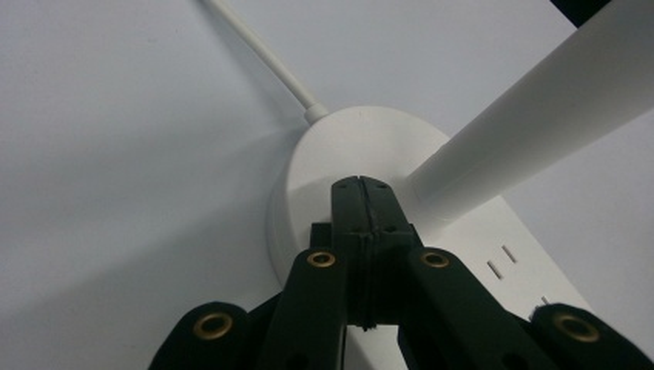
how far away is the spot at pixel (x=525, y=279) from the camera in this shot around 5.2 inches
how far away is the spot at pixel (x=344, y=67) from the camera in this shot around 7.9 inches
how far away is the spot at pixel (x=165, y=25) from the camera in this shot around 6.4 inches
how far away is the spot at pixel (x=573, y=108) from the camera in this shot around 2.8 inches
